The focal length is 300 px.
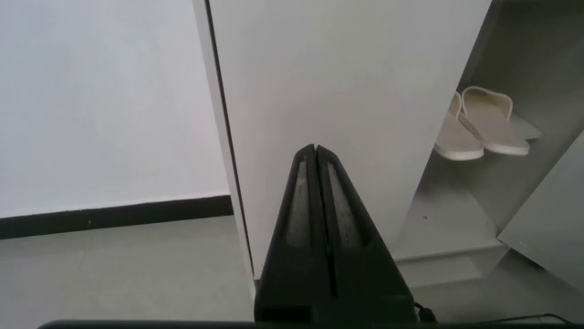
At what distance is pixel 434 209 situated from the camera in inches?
25.85

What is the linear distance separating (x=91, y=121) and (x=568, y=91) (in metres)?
0.845

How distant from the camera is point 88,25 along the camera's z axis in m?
0.493

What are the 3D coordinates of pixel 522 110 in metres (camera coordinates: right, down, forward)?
(0.419, -0.105, 0.539)

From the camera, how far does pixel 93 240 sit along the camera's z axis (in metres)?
0.763

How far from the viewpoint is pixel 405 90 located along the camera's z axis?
30.7 cm

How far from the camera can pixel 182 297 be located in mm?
667

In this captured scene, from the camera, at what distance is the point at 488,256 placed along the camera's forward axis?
2.140 ft

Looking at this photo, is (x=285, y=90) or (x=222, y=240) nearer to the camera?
(x=285, y=90)

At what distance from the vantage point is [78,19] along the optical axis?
48.5 centimetres

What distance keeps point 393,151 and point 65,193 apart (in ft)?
2.470

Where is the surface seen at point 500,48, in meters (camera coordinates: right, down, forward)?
(0.406, -0.232, 0.578)

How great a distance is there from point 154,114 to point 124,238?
365 millimetres

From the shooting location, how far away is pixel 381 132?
33.7 centimetres

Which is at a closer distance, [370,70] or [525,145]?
[370,70]

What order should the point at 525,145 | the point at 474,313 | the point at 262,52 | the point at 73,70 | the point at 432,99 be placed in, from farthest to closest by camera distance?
the point at 474,313 > the point at 73,70 > the point at 525,145 > the point at 432,99 > the point at 262,52

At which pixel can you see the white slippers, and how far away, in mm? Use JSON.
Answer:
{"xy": [484, 123], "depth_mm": 489}

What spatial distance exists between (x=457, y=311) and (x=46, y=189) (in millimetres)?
978
